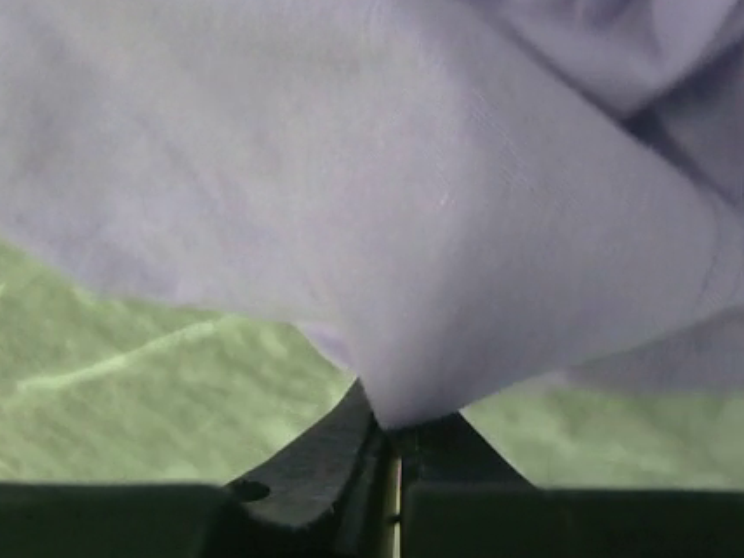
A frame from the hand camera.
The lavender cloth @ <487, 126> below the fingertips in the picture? No.
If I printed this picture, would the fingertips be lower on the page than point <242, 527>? No.
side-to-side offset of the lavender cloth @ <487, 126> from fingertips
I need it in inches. 0.6 in right.
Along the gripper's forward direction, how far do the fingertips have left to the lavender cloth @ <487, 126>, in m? 0.011 m.
